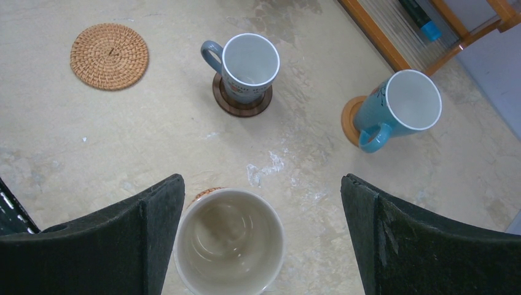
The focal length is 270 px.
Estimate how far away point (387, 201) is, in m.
0.098
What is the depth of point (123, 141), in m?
0.351
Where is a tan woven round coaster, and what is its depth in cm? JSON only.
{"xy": [109, 52], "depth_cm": 36.3}
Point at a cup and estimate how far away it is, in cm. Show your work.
Location: (248, 67)
Edges: (222, 76), (272, 43)
Size in the image = sqrt((272 - 222)^2 + (76 - 43)^2) = 60 px
True size: about 7.2 cm
Depth = focal length * true size / size in the image = 270 * 7.2 / 60 = 32.4 cm
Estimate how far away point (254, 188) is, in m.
0.377
